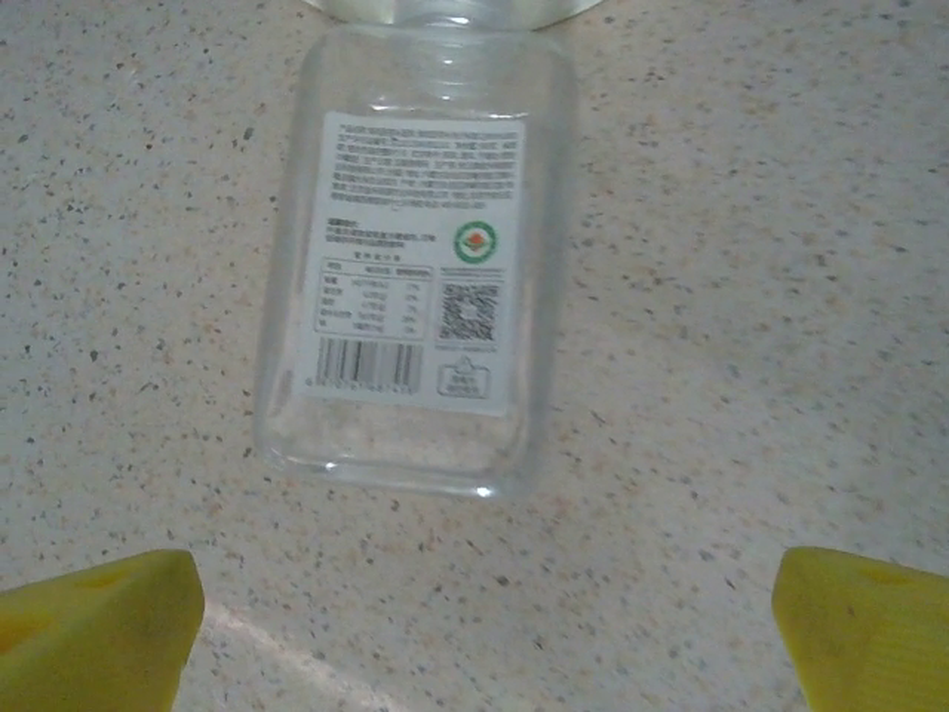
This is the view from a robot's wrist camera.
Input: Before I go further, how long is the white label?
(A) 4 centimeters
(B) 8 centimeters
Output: (B)
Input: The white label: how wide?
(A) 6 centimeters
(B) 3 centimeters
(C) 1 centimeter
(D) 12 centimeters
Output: (A)
